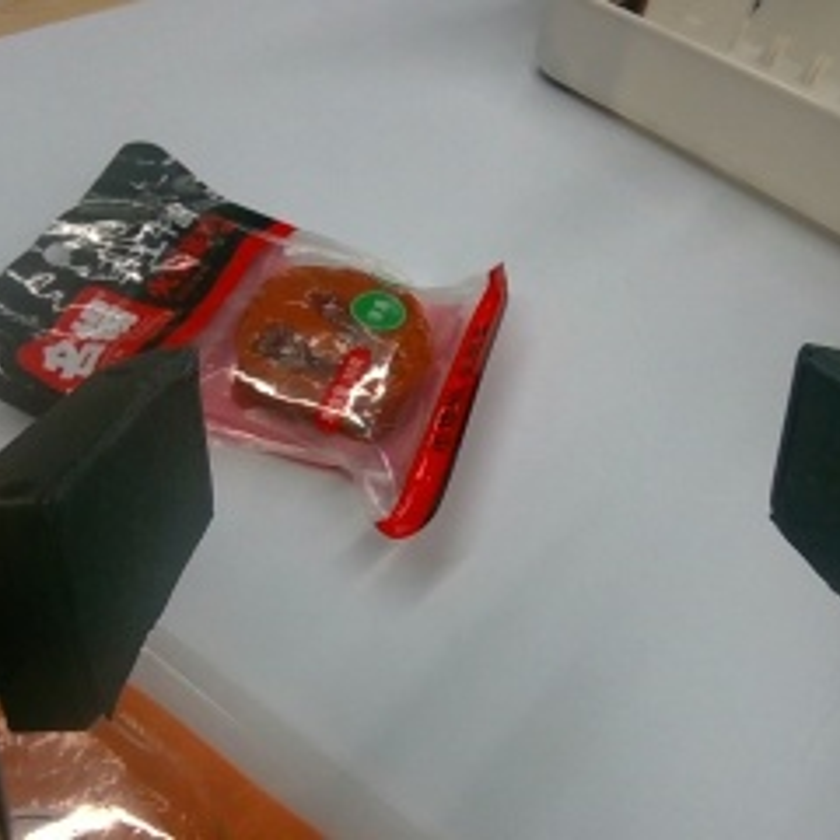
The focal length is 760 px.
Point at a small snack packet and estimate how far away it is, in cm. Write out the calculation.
Pixel: (341, 351)
Endpoints: (21, 254), (471, 410)
Apparent span = sqrt((471 - 21)**2 + (410 - 254)**2) = 476 px
Real span ~ 15.0 cm
Distance from the camera = focal length * real span / apparent span = 760 * 15.0 / 476 = 23.9 cm
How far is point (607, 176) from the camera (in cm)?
33.9
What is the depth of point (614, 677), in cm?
19.5
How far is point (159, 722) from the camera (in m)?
0.17
